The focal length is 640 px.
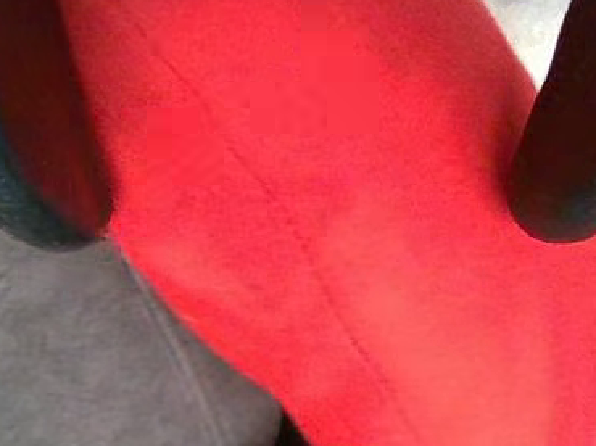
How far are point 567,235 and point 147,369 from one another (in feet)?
0.61

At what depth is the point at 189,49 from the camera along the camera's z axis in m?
0.09

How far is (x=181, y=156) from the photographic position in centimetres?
9.3

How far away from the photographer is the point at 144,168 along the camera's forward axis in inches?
3.72

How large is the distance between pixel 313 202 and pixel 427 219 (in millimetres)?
19

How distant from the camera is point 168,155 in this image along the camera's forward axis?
0.305 feet

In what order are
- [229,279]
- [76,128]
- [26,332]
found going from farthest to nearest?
1. [26,332]
2. [229,279]
3. [76,128]

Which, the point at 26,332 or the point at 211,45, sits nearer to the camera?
the point at 211,45

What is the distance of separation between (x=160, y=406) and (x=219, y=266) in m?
0.17

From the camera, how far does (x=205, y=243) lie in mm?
99

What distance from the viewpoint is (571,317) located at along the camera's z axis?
4.74 inches

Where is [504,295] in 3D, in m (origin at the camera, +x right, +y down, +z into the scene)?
(0.035, 0.013, 0.109)

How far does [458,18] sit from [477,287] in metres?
0.04

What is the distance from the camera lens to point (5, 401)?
0.22 metres

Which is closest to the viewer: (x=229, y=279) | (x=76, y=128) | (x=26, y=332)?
(x=76, y=128)

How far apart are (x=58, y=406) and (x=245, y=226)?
16.7 cm

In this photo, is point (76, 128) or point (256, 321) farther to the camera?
point (256, 321)

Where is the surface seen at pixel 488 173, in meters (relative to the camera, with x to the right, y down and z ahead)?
(0.031, -0.008, 0.103)

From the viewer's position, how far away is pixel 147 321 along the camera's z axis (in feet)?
0.78

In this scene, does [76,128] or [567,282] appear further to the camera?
[567,282]

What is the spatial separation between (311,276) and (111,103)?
3.9 cm

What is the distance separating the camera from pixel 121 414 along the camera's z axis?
0.789 ft

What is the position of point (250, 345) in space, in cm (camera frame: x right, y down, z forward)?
(-0.9, 2.3, 12.0)
